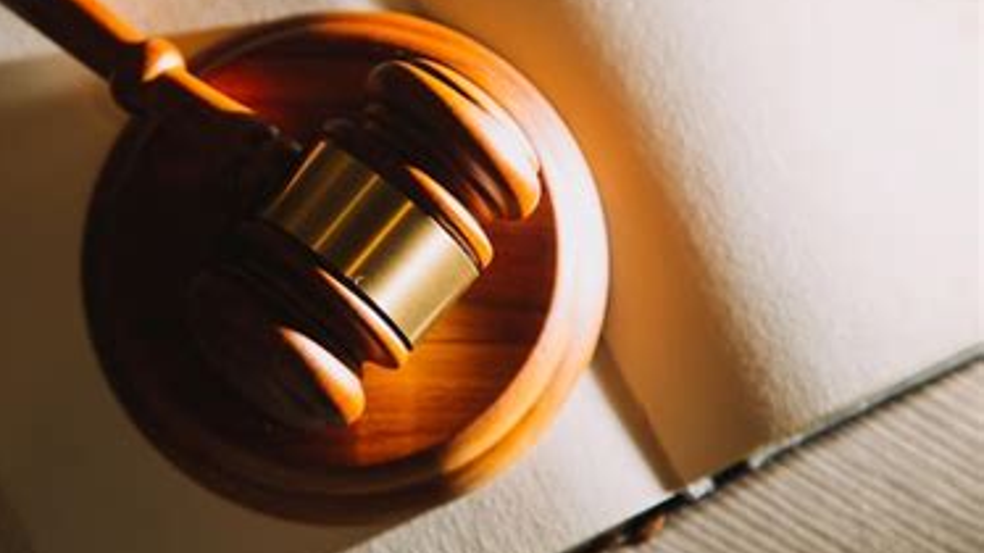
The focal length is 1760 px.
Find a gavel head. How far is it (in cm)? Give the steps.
Pixel: (364, 243)
Endpoints: (238, 391), (488, 96)
Size in the image = √((488 - 238)² + (391 - 96)²) = 387 px
Actual size ≈ 7.0 cm
Depth = focal length × actual size / size in the image = 1760 × 7.0 / 387 = 31.8 cm
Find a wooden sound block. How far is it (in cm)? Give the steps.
Pixel: (448, 367)
Endpoints: (101, 188), (569, 383)
Size in the image = √((569 - 101)² + (383 - 188)²) = 507 px
Actual size ≈ 10.4 cm
Depth = focal length × actual size / size in the image = 1760 × 10.4 / 507 = 36.1 cm
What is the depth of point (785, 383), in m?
0.383
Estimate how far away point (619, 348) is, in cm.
40.1
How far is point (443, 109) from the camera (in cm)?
31.5
